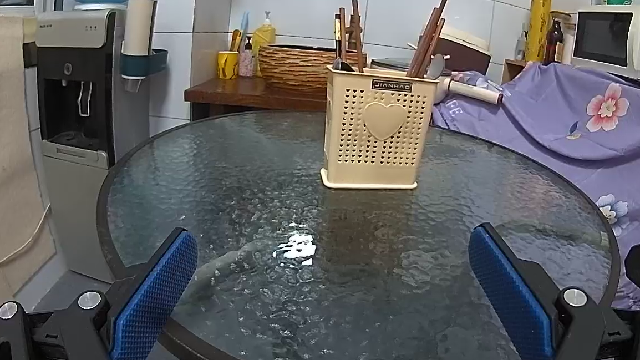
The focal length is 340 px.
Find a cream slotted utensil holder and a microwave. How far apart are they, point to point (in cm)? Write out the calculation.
Cream slotted utensil holder: at (376, 111), depth: about 42.9 cm
Microwave: at (616, 38), depth: about 82.6 cm
Gap in the image plane: about 94.4 cm
Depth gap = 82.6 - 42.9 = 39.7 cm
Distance = sqrt(gap in the image plane^2 + depth gap^2) = sqrt(94.4^2 + 39.7^2) = 102.4 cm
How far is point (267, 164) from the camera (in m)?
0.515
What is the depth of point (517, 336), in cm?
7.1
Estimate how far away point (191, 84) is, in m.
1.086
